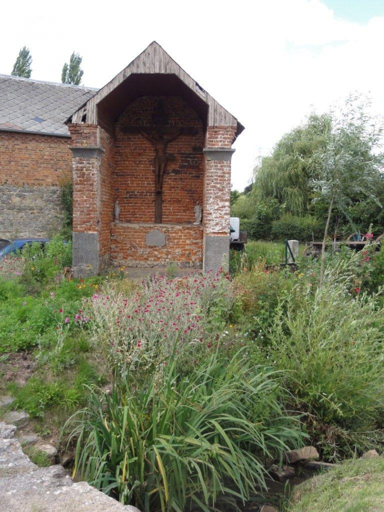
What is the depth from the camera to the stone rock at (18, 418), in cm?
405.9
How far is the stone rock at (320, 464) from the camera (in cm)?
421.9
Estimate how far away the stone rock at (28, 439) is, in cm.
386.5
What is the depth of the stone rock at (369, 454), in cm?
413.3
